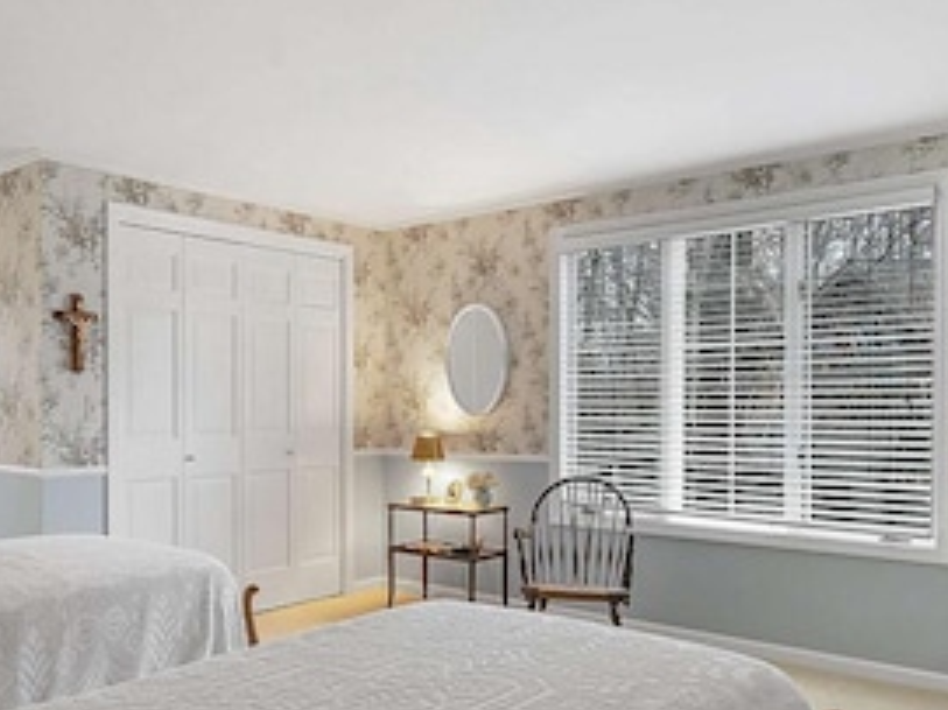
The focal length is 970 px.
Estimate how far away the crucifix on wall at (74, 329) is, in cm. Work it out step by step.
Edge pixels: (66, 295), (87, 367)
Real size ~ 37.0 cm
Apparent size = sqrt((87 - 66)**2 + (367 - 295)**2) = 75 px
Depth = focal length * real size / apparent size = 970 * 37.0 / 75 = 478.5 cm
